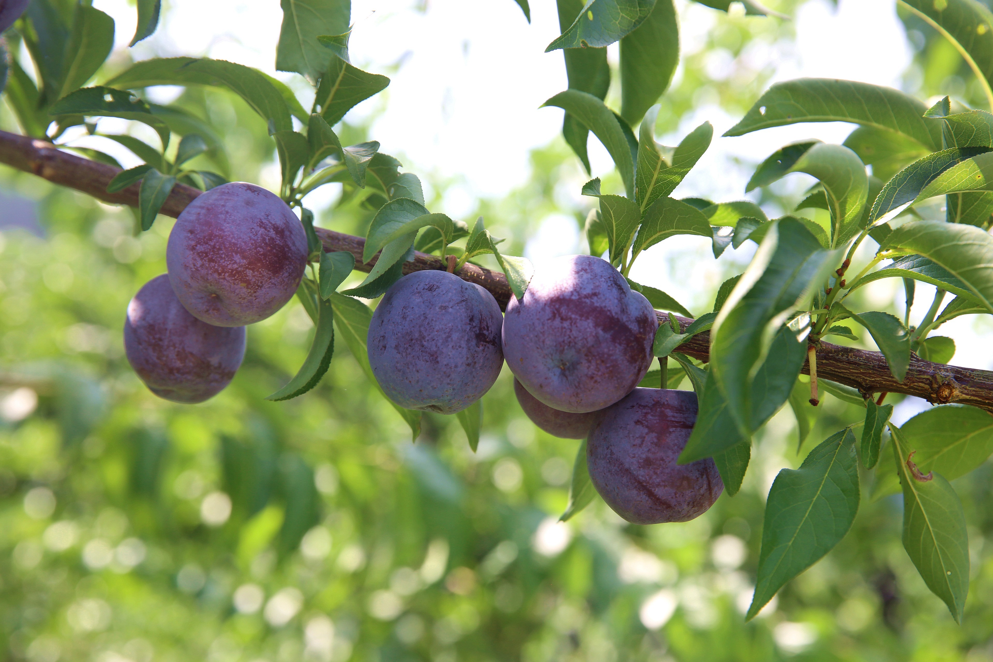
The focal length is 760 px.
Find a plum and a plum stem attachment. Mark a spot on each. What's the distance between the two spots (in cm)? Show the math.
Plum: pixel (579, 335), depth ≈ 26.1 cm
Plum stem attachment: pixel (813, 374), depth ≈ 27.1 cm
Difference in the image plane ≈ 8.6 cm
Depth difference = 27.1 − 26.1 = 1.0 cm
Total distance = √(difference in the image plane² + depth difference²) = √(8.6² + 1.0²) = 8.7 cm
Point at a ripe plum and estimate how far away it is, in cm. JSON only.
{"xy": [651, 459], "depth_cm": 27.8}
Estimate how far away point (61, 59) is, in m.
0.399
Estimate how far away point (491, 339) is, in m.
0.290
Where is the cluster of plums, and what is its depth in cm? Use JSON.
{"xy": [553, 374], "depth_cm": 26.5}
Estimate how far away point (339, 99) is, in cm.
32.5
